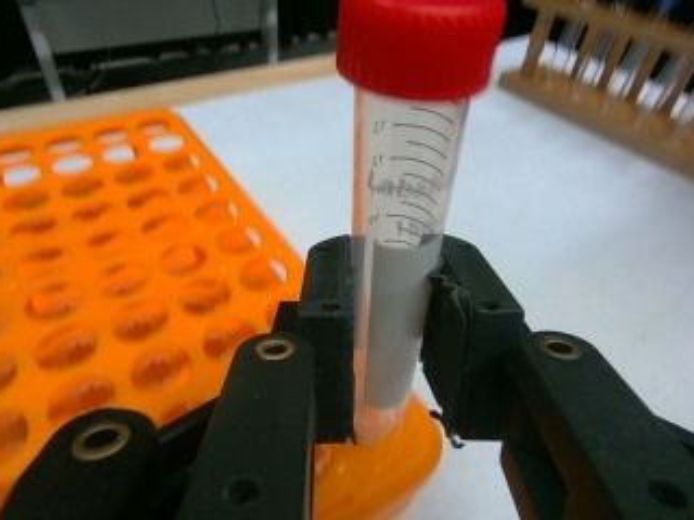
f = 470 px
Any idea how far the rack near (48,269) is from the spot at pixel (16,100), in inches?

75.1 inches

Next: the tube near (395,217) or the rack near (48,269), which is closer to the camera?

The tube

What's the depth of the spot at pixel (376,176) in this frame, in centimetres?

7.3 centimetres

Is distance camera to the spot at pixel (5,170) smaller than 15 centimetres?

No

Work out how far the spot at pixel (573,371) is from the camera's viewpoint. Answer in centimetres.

6.7 centimetres

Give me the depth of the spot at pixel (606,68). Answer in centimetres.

43.2 centimetres

